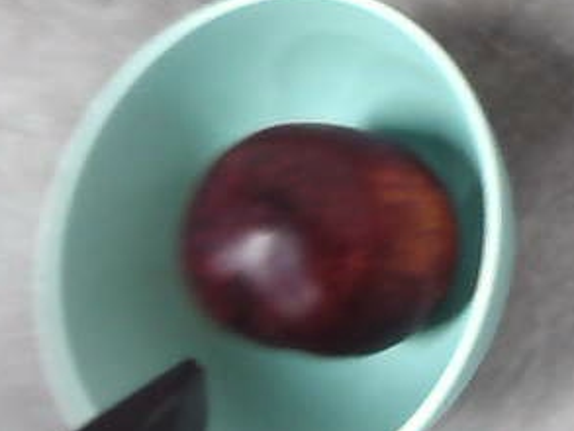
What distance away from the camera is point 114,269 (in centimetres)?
24.7

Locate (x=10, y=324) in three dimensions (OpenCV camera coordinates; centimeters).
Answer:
(-9.1, 3.6, 31.9)

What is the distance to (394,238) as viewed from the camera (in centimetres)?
20.2

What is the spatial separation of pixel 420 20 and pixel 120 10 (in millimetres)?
117

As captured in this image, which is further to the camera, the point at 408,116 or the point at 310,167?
the point at 408,116

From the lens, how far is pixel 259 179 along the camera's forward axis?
0.667ft

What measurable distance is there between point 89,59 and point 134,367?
0.130 meters

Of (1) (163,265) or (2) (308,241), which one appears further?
(1) (163,265)

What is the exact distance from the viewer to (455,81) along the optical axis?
19.4 cm

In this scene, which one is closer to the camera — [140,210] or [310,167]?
[310,167]

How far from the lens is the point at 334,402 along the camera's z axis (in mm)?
233

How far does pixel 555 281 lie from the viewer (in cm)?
22.2

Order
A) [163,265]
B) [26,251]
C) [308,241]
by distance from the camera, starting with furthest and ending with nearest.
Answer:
[26,251], [163,265], [308,241]

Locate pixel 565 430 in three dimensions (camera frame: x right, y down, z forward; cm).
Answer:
(6.8, 5.3, 21.4)

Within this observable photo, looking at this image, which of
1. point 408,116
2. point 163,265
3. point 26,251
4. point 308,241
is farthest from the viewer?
point 26,251

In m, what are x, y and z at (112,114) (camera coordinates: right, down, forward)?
(-0.044, -0.026, 0.236)

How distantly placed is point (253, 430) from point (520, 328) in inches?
2.85

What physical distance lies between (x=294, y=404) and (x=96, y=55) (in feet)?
0.499

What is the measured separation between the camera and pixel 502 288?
0.197m

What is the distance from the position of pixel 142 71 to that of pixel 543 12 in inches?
4.28

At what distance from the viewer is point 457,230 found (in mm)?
225

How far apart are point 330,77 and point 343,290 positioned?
0.067 metres

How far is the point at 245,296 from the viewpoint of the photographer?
0.654 ft
